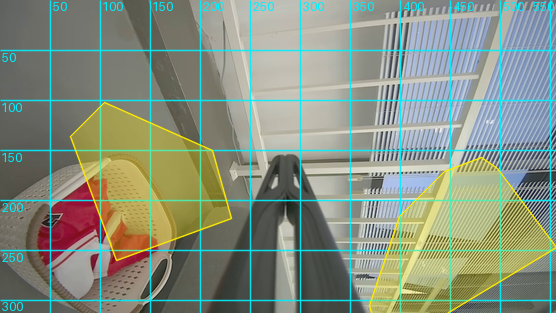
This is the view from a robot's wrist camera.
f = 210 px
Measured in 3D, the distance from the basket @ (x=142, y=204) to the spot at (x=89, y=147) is 17.2 centimetres.
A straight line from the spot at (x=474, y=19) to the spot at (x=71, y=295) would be 122.2 centimetres long.
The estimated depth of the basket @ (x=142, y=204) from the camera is 48.6 centimetres.
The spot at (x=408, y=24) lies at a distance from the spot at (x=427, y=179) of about 71.0 centimetres.
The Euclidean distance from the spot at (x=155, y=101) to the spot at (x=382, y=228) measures 128.6 centimetres.
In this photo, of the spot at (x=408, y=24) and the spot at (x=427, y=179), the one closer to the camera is the spot at (x=408, y=24).
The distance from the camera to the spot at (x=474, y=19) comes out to 66.8 centimetres.
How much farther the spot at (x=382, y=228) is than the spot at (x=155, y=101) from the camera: 54.5 centimetres.
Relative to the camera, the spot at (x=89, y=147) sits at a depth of 45.4 centimetres.
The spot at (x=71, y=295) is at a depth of 28.0 centimetres.
